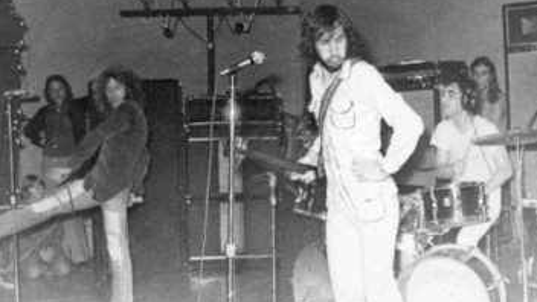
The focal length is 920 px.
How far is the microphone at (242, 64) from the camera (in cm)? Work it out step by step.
Opposite edges: (219, 72), (265, 56)
True size parallel to the image plane ≈ 23.2 cm
Size in pixels = √((265 - 219)² + (72 - 56)²) = 49 px
Depth = focal length × true size / size in pixels = 920 × 23.2 / 49 = 435.6 cm
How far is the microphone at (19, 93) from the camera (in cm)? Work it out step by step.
Opposite edges: (3, 93), (36, 93)
True size parallel to the image plane ≈ 23.9 cm
Size in pixels = 36 - 3 = 33 px
Depth = focal length × true size / size in pixels = 920 × 23.9 / 33 = 666.3 cm
